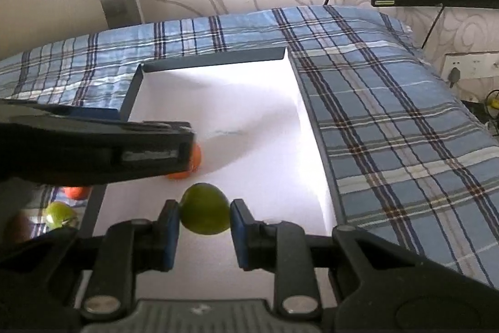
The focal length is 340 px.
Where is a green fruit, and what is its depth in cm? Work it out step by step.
Pixel: (202, 207)
Edges: (204, 183), (204, 234)
Size in the image = 234 − 183 = 51 px
Physical size ≈ 2.3 cm
Distance = focal length × physical size / size in the image = 340 × 2.3 / 51 = 15.3 cm
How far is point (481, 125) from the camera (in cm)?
27.9
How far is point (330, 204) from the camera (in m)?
0.214
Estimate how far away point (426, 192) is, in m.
0.229
